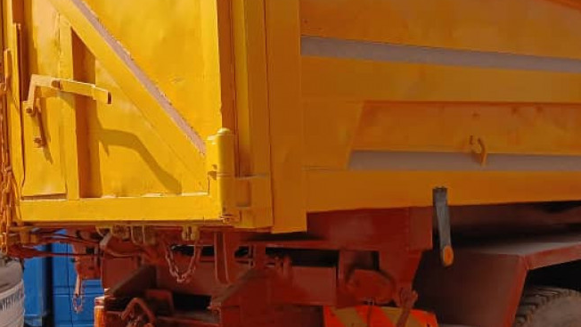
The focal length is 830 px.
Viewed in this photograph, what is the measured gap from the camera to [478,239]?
3654 millimetres

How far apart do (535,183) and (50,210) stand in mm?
1891

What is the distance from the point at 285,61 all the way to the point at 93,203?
34.2 inches

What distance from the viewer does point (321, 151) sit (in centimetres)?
264

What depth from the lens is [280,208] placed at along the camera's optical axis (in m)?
2.45

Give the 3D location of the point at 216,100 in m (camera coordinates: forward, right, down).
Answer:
(2.45, -0.21, -0.18)

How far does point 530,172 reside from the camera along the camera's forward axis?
3352mm

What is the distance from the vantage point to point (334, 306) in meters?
3.06

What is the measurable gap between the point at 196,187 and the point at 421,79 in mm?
924

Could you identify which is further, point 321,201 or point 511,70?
point 511,70

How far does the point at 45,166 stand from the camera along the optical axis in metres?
3.13

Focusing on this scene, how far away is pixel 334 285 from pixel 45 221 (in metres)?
1.06

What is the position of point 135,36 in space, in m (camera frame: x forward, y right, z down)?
(2.81, -0.50, -0.41)

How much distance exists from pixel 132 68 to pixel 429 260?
1366mm

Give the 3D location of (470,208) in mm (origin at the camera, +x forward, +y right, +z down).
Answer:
(3654, 804, 198)

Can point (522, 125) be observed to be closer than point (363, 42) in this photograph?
No

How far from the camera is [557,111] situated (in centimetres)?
353

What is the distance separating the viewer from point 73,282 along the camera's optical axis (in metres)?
7.18

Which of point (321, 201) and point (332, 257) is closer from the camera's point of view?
point (321, 201)

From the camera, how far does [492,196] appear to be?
3.19 m

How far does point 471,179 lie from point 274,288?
894mm
